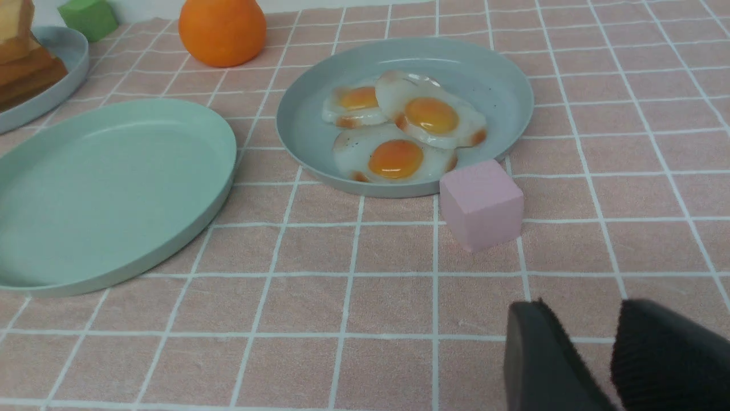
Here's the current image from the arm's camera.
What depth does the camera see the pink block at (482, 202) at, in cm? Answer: 27.6 centimeters
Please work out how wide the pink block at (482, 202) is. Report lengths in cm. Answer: 4.8 centimeters
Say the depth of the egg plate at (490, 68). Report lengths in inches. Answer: 16.5 inches
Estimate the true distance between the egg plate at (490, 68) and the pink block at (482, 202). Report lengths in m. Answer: 0.184 meters
